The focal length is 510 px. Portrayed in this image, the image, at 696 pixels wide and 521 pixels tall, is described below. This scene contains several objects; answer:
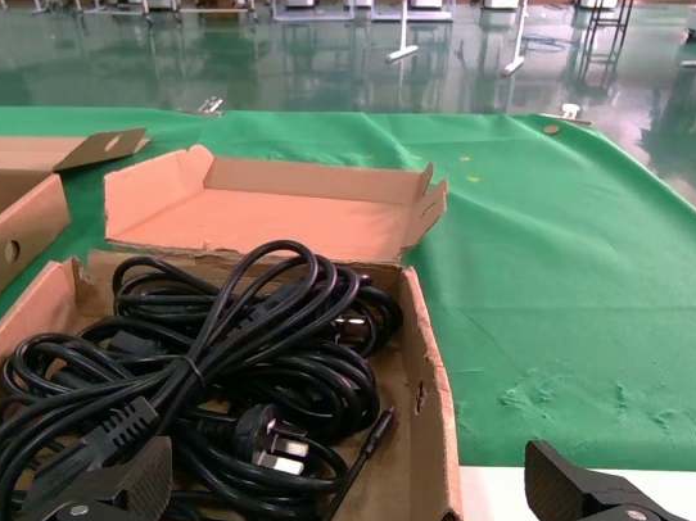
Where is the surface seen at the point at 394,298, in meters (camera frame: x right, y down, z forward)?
(0.031, 0.025, 0.334)

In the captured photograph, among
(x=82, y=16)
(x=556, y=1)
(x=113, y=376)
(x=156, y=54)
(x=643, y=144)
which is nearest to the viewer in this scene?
(x=113, y=376)

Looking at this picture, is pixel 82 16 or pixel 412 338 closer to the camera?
pixel 412 338

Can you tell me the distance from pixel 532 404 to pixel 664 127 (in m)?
2.781

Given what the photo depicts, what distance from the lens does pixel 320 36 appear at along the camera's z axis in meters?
4.081

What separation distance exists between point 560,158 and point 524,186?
9.3 cm

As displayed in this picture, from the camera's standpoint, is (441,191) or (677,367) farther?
(441,191)

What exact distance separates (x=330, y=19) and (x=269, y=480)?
488.2 cm

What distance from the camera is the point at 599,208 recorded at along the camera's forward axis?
1.589 ft

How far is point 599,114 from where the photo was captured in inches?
104.66

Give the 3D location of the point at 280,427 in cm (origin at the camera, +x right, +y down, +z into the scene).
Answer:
(-3.5, 8.7, 26.3)

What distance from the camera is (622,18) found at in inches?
160.66

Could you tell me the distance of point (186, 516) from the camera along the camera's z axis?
0.235 m

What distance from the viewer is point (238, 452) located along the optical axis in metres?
0.237

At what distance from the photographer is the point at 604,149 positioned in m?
0.589

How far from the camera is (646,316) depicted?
35.6 cm

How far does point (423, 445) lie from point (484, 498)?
4.1cm

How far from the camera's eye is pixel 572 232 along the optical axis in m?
0.450

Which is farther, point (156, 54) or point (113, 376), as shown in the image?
point (156, 54)

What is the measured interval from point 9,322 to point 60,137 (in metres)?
0.462

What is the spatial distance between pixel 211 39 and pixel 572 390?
175.06 inches

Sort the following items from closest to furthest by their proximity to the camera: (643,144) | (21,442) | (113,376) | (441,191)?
(21,442) < (113,376) < (441,191) < (643,144)

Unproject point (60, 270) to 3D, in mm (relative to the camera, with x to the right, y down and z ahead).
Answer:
(-195, 7, 333)
